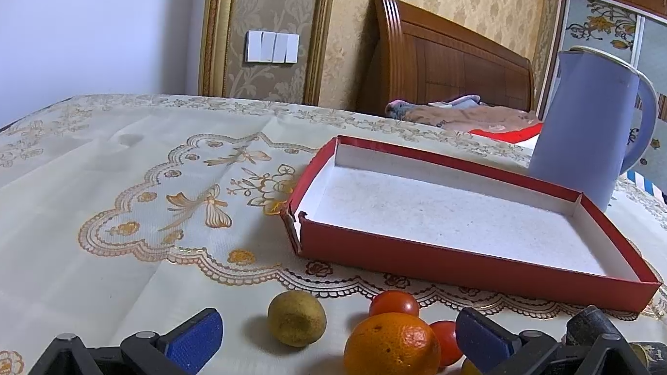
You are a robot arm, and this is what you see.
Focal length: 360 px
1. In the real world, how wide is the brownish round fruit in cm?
3.0 cm
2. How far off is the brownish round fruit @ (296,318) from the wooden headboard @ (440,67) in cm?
150.9 cm
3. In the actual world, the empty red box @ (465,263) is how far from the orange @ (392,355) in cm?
10.7 cm
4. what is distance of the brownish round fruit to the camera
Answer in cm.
17.0 cm
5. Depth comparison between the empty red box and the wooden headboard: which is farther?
The wooden headboard
